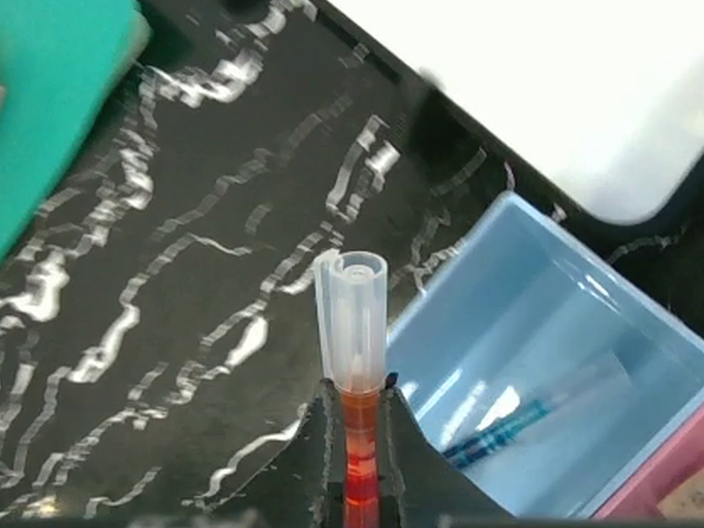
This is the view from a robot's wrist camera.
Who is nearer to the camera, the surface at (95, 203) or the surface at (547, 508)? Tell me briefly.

That's the surface at (547, 508).

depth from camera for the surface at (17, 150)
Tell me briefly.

It's roughly 368 millimeters from the lens.

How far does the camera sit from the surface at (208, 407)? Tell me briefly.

Roughly 299 millimeters.

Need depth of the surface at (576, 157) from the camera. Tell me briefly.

It's roughly 212 millimeters from the lens.

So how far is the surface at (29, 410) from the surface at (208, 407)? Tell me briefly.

My estimate is 113 millimeters.

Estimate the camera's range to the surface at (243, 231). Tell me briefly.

Roughly 306 millimeters.

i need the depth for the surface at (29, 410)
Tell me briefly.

That's 343 millimeters.

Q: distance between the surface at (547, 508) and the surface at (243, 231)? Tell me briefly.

Best guess: 175 millimeters.

